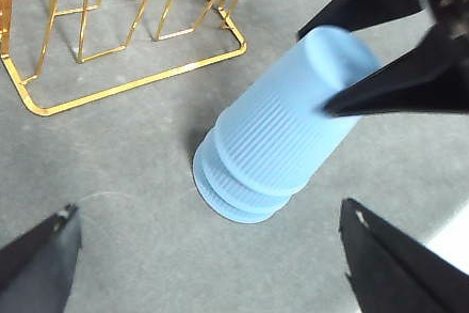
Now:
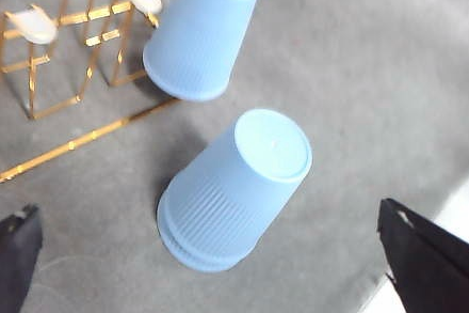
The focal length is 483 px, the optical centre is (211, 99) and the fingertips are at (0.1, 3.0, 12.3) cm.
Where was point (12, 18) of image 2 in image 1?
out of view
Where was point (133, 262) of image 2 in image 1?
[168, 204]
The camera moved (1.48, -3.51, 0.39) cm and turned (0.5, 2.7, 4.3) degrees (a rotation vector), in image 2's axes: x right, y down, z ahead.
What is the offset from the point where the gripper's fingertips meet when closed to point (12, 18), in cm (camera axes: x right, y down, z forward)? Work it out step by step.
Same point in image 1: out of view, so can't triangulate
Depth ≈ 27.1 cm
Right of the camera = (x - centre x) * depth / focal length = (12 - 211) * 27.1 / 483 = -11.2 cm
Down from the camera = (y - centre y) * depth / focal length = (18 - 99) * 27.1 / 483 = -4.5 cm
From the fingertips = (right, down, depth) - fingertips = (-11.2, -4.5, 27.1) - (0.1, 3.0, 12.3) = (-11.3, -7.5, 14.8) cm
Would closing now pinch that exact spot? no
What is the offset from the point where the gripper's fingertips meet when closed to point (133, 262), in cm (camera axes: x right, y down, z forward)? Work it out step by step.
Same point in image 1: (168, 204)
Lens distortion: small
Corrected for the turn = (168, 204) rotated by (-0.5, -2.7, -4.3) degrees = (153, 213)
Shift in y = 213 - 262 = -49 px
Pixels from centre = 213 - 99 = 114 px
Depth = (focal length * move down - pixels from centre * move ahead) / shift = (483 * (-3.51) - 114 * 0.39) / (-49) = (-1695.33 - 44.46) / (-49) = -1739.79 / (-49) = 35.5 cm
Right of the camera = (x - centre x) * depth / focal length = (133 - 211) * 35.5 / 483 = -5.7 cm
Down from the camera = (y - centre y) * depth / focal length = (262 - 99) * 35.5 / 483 = 12.0 cm
From the fingertips = (right, down, depth) - fingertips = (-5.7, 12.0, 35.5) - (0.1, 3.0, 12.3) = (-5.8, 9.0, 23.2) cm
Would closing now pinch that exact spot? no
